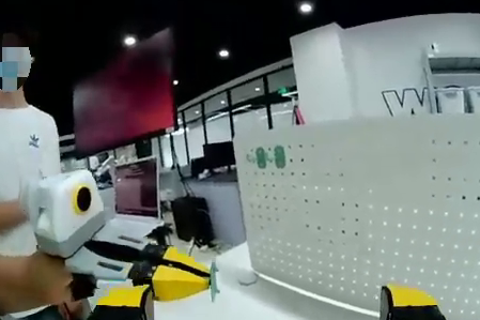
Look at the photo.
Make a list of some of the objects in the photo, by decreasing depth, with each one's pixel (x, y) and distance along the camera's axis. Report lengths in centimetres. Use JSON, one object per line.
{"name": "computer monitor", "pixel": [220, 154], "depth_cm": 304.8}
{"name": "computer monitor", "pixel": [198, 165], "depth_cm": 294.7}
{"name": "computer monitor", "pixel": [136, 183], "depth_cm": 79.7}
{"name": "large display screen", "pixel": [129, 100], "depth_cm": 62.2}
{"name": "green plastic piece", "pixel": [260, 152], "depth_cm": 47.8}
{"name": "green plastic piece", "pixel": [279, 150], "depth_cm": 44.2}

